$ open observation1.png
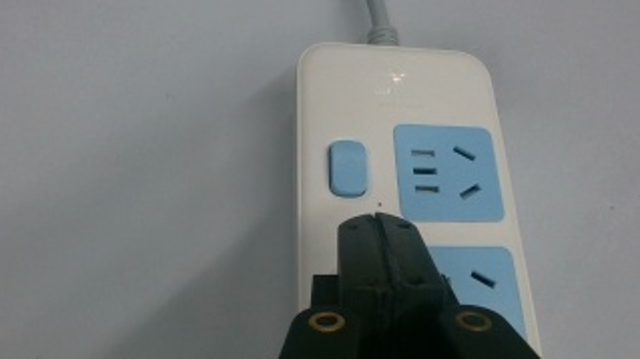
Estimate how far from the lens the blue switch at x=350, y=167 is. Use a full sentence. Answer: The estimated depth of the blue switch at x=350, y=167 from the camera is 13.6cm.
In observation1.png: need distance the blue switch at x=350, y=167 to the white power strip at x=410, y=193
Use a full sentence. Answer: From the blue switch at x=350, y=167 to the white power strip at x=410, y=193 it is 2.1cm.
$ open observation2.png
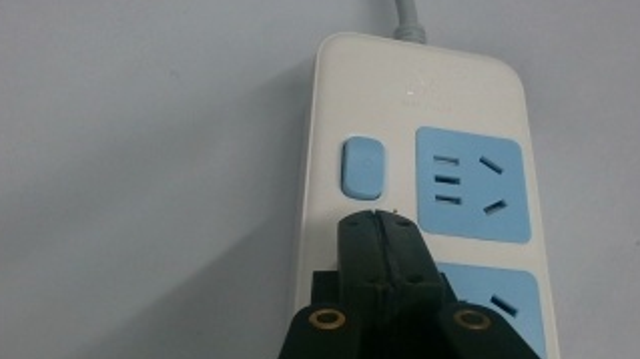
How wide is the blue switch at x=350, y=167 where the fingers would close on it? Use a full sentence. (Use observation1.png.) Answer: The blue switch at x=350, y=167 is approximately 1.1cm in width.
